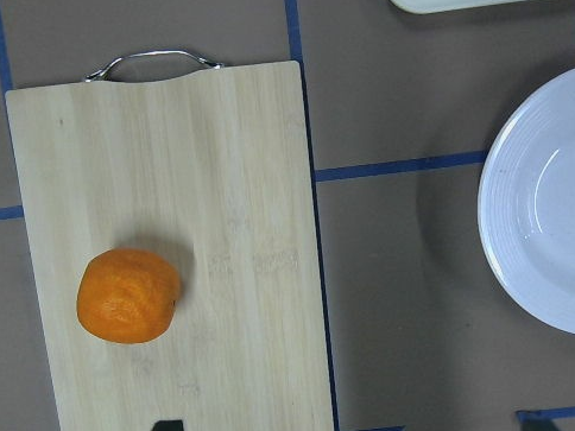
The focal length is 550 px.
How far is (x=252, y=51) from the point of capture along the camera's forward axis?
0.456 meters

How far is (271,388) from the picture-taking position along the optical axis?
482 mm

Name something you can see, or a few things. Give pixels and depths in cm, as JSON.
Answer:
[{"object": "orange", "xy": [127, 295], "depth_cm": 40.4}]

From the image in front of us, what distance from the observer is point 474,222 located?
46.7cm

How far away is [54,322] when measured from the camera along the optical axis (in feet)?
1.582

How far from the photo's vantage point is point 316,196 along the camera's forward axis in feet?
1.536

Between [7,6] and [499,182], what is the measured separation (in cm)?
42.0

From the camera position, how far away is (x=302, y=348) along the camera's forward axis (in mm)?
477

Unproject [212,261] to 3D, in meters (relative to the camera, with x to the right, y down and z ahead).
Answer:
(-0.064, 0.040, 0.472)

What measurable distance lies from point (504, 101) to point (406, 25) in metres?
0.102

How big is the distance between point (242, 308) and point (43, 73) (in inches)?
10.05

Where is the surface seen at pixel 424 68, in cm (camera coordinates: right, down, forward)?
(11.2, -12.1, 45.3)

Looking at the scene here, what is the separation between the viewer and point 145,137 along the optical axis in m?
0.462

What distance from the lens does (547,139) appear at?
1.431ft

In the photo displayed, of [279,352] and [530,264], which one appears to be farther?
[279,352]

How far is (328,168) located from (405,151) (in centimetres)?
6.6

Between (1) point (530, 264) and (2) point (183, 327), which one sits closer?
(1) point (530, 264)
